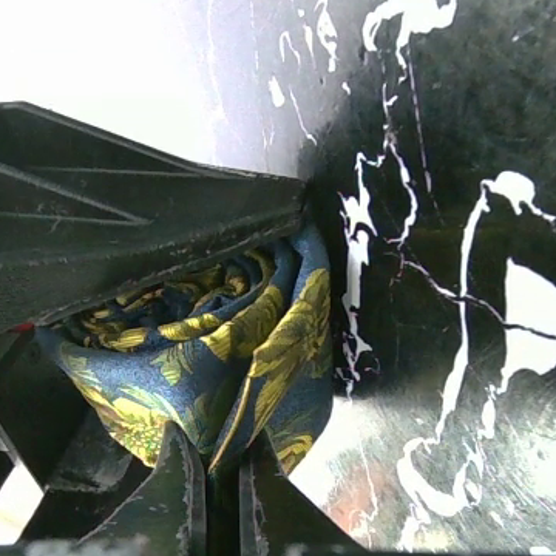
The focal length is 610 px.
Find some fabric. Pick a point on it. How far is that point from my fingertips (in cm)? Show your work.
Where the fingertips would meet: pixel (224, 434), depth ~ 14.9 cm
Fabric: pixel (220, 349), depth ~ 12.5 cm
Forward = object depth - fingertip depth = 12.5 - 14.9 = -2.4 cm
Right of the fingertips ~ -0.1 cm
Down from the fingertips ~ -2.1 cm
Total distance = sqrt(forward**2 + right**2 + down**2) = sqrt((-2.4)**2 + (-0.1)**2 + (-2.1)**2) = 3.2 cm
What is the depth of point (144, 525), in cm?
8.4
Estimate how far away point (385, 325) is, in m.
0.134
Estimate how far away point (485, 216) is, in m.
0.088
